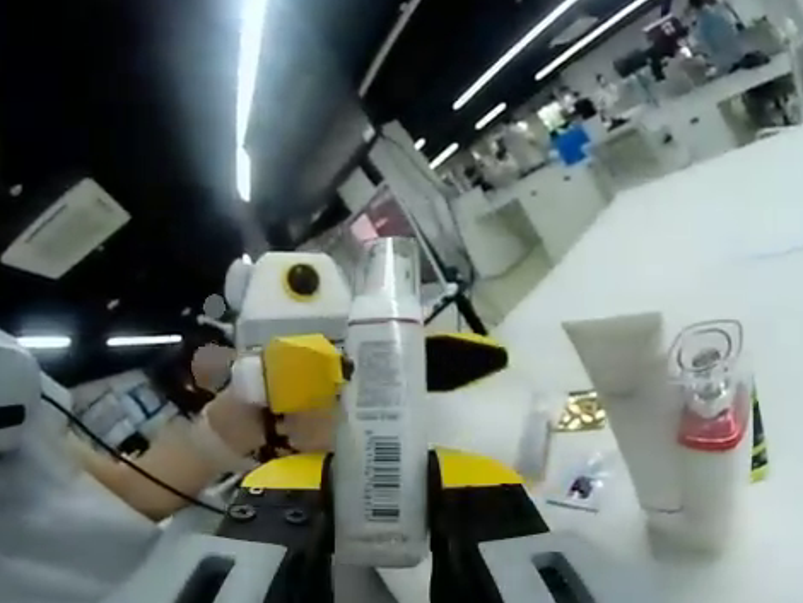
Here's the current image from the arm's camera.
Would a 4.7cm slot accommodate the white bottle at pixel (380,463) widthwise? -> yes
